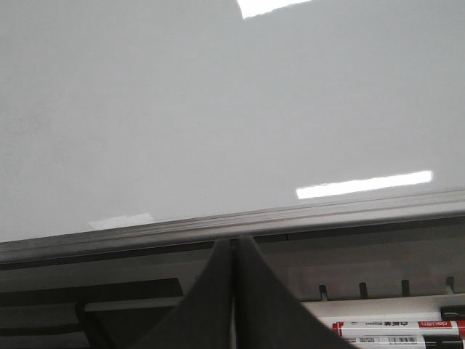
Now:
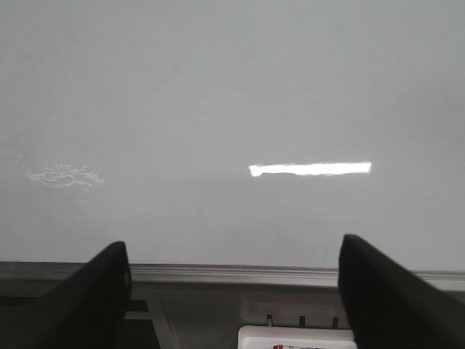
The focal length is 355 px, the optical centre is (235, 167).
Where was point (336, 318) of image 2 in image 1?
[406, 281]
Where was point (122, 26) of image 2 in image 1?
out of view
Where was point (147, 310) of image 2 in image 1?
[181, 293]
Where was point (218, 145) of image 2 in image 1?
[233, 76]
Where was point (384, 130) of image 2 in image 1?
[426, 20]
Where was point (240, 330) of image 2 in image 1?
hidden
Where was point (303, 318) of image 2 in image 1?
[364, 285]
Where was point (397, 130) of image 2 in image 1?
[442, 17]
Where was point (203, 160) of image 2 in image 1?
[219, 96]
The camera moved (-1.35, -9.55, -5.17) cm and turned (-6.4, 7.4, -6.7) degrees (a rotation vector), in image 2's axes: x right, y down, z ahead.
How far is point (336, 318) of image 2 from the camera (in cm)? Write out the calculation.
Match in image 1: (406, 281)
Lens distortion: small
Corrected for the turn = (406, 281) rotated by (6.4, -7.4, 6.7) degrees = (338, 249)
Disparity in y = 249 - 318 = -69 px
Pixels from centre = 249 - 167 = 82 px
Depth = (focal length * move down - pixels from centre * move ahead) / disparity = (355 * (-9.55) - 82 * (-5.17)) / (-69) = (-3390.25 - (-423.94)) / (-69) = -2966.31 / (-69) = 43.0 cm
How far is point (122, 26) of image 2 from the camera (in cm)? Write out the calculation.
Match in image 1: out of view, so can't triangulate
Estimated depth: about 36.8 cm
